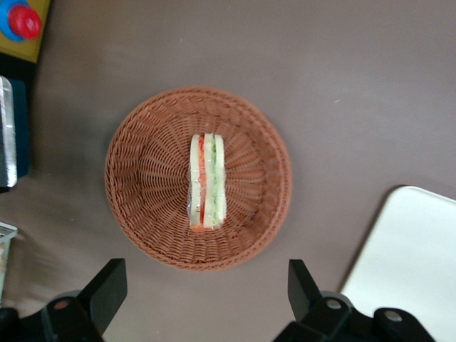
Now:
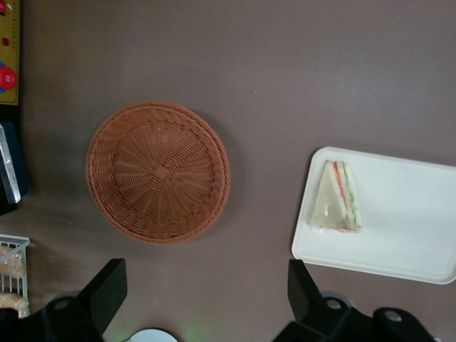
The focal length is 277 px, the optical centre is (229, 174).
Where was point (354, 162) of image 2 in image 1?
[440, 211]
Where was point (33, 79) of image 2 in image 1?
[61, 34]
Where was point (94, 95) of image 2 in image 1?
[133, 68]
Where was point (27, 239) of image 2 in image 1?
[14, 229]
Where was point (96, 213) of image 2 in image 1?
[106, 213]
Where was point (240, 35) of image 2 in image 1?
[334, 28]
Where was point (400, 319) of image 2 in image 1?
on the gripper
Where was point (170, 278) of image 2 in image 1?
[180, 307]
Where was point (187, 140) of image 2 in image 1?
[240, 145]
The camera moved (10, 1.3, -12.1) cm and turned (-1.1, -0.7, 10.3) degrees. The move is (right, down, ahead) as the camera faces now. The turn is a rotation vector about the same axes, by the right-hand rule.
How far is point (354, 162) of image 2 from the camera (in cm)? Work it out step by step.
Match in image 1: (440, 211)
Lens distortion: small
Corrected for the turn = (440, 211) rotated by (1.1, 0.7, -10.3) degrees = (448, 167)
Disparity in x = 448 - 354 = 94 px
Pixels from centre = 448 - 229 = 219 px
Depth = (focal length × move right - pixels from centre × move ahead) / disparity = (277 × 10 - 219 × (-12.1)) / 94 = (2770 - (-2649.9)) / 94 = 5419.9 / 94 = 57.7 cm
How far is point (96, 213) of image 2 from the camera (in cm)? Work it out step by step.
Match in image 1: (106, 213)
Lens distortion: small
Corrected for the turn = (106, 213) rotated by (1.1, 0.7, -10.3) degrees = (119, 228)
Disparity in x = 119 - 96 = 23 px
Pixels from centre = 119 - 229 = -110 px
Depth = (focal length × move right - pixels from centre × move ahead) / disparity = (277 × 10 - (-110) × (-12.1)) / 23 = (2770 - 1331) / 23 = 1439 / 23 = 62.6 cm
